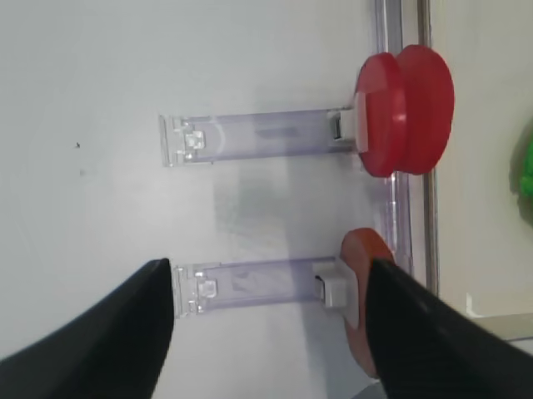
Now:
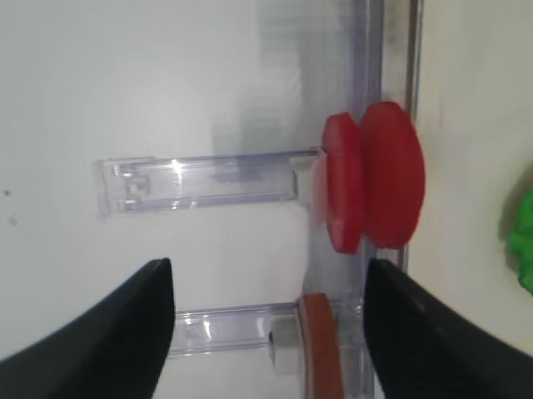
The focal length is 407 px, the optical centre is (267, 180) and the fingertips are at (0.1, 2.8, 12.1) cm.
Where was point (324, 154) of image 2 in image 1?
[363, 94]
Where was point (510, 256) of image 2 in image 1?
[521, 197]
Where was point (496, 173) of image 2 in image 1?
[504, 123]
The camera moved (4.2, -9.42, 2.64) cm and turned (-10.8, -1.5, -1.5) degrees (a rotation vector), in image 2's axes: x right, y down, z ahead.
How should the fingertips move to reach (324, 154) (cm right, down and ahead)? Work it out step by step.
Match in image 1: (363, 94)
Lens distortion: small
Without the rotation = (363, 94) rotated by (10.8, 1.5, 1.5) degrees = (384, 12)
Shift in y = 12 - 154 = -142 px
Pixels from centre = 12 - 180 = -168 px
Depth = (focal length * move down - pixels from centre * move ahead) / shift = (407 * (-9.42) - (-168) * 2.64) / (-142) = (-3833.94 - (-443.52)) / (-142) = -3390.42 / (-142) = 23.9 cm
Right of the camera = (x - centre x) * depth / focal length = (324 - 267) * 23.9 / 407 = 3.3 cm
Down from the camera = (y - centre y) * depth / focal length = (154 - 180) * 23.9 / 407 = -1.5 cm
Offset = (right, down, depth) - fingertips = (3.3, -1.5, 23.9) - (0.1, 2.8, 12.1) = (3.2, -4.3, 11.8) cm
Is that point where the fingertips would close? no
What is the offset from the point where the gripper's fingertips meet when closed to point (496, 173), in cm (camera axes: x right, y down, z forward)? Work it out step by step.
Match in image 1: (504, 123)
Lens distortion: small
Without the rotation = (504, 123) rotated by (10.8, 1.5, 1.5) degrees = (532, 47)
Shift in y = 47 - 173 = -126 px
Pixels from centre = 47 - 180 = -133 px
Depth = (focal length * move down - pixels from centre * move ahead) / shift = (407 * (-9.42) - (-133) * 2.64) / (-126) = (-3833.94 - (-351.12)) / (-126) = -3482.82 / (-126) = 27.6 cm
Right of the camera = (x - centre x) * depth / focal length = (496 - 267) * 27.6 / 407 = 15.5 cm
Down from the camera = (y - centre y) * depth / focal length = (173 - 180) * 27.6 / 407 = -0.5 cm
Offset = (right, down, depth) - fingertips = (15.5, -0.5, 27.6) - (0.1, 2.8, 12.1) = (15.4, -3.3, 15.5) cm
Is that point where the fingertips would close? no
